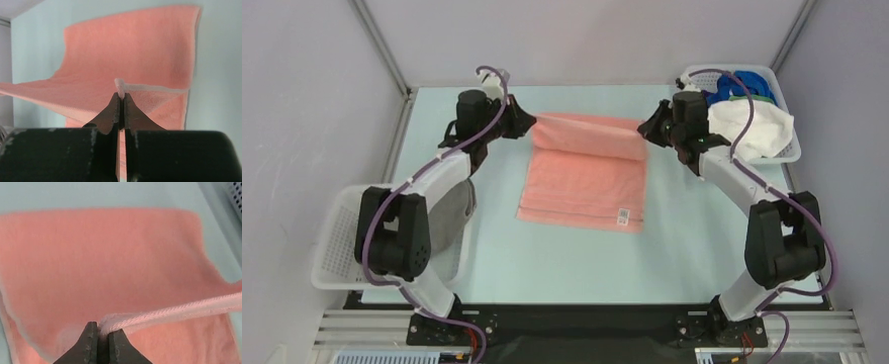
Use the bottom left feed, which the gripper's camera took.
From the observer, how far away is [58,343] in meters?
0.284

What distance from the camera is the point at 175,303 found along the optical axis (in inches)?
15.29

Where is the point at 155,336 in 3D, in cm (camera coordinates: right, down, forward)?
(4.6, 8.5, 35.5)

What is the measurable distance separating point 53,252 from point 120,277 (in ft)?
0.308

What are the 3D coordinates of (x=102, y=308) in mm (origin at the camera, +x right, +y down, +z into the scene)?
(-24, 44, 334)

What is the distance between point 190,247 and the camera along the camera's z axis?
0.451 m

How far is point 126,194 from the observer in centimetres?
44.0

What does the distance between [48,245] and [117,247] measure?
98 mm

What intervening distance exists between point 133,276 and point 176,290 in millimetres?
74

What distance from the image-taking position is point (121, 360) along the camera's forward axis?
3.50 inches

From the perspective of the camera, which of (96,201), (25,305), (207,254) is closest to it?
(25,305)

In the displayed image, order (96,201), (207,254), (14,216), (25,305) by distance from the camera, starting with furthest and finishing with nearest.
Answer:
(207,254) → (96,201) → (14,216) → (25,305)

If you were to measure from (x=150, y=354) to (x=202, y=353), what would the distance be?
90 mm

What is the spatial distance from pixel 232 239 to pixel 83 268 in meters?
0.329

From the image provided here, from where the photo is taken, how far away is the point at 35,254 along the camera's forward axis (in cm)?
31.8

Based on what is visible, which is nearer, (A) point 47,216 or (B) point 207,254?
(A) point 47,216

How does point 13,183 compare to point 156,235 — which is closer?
point 13,183

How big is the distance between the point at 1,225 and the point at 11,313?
0.108m

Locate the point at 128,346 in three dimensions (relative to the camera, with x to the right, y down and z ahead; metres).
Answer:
(0.003, 0.029, 0.104)

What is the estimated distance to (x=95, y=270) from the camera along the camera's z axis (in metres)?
0.349

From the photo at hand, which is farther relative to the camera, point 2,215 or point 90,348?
point 2,215

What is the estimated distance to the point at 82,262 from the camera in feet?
1.130

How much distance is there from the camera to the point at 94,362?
0.091 meters
